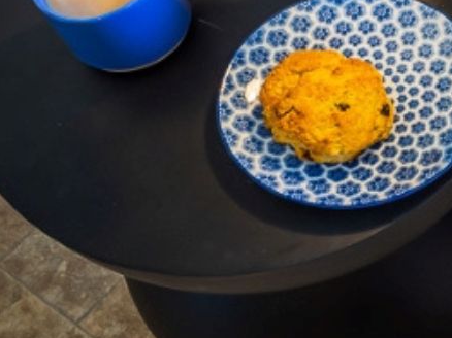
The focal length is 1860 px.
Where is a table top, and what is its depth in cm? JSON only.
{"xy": [163, 113], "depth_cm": 128.0}
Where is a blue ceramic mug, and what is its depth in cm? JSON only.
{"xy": [133, 17], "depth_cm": 123.8}
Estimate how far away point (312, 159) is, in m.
1.224
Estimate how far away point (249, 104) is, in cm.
126.1
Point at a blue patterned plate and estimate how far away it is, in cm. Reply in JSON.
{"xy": [410, 82], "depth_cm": 126.7}
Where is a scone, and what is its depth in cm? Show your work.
Position in the image: (325, 105)
Endpoints: (261, 91), (391, 120)
Apparent size = √((391 - 261)² + (120 - 91)²) = 133 px
Actual size ≈ 8.7 cm
Distance from the camera = focal length · actual size / apparent size = 1860 · 8.7 / 133 = 121.7 cm
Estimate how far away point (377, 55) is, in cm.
128.1
